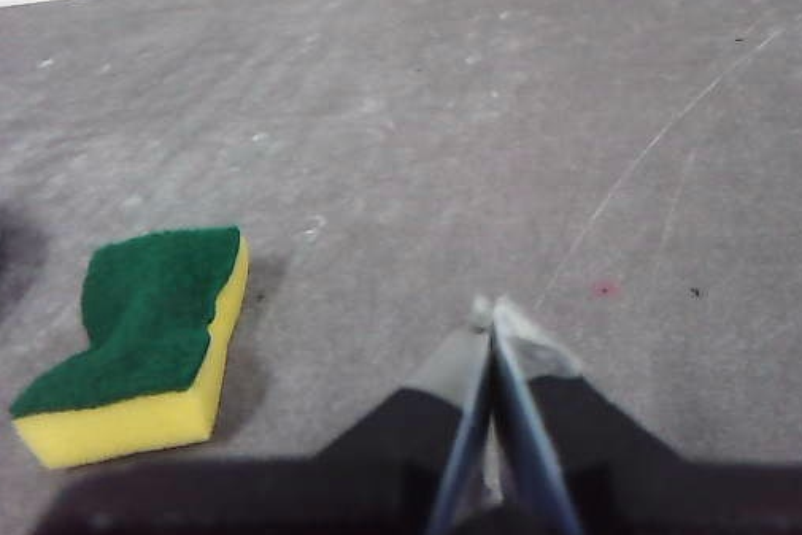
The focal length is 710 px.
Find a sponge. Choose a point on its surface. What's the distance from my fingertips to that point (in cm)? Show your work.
Where the fingertips would meet: pixel (493, 321), depth ≈ 13.4 cm
Sponge: pixel (161, 292), depth ≈ 29.4 cm
Ahead = object depth − fingertip depth = 29.4 − 13.4 = 16.0 cm
Right of the fingertips ≈ -13.6 cm
Down from the fingertips ≈ 1.9 cm
Distance = √(ahead² + right² + down²) = √(16.0² + (-13.6)² + 1.9²) = 21.1 cm
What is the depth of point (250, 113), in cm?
50.6
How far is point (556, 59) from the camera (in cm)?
50.7
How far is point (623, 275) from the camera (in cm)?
31.2
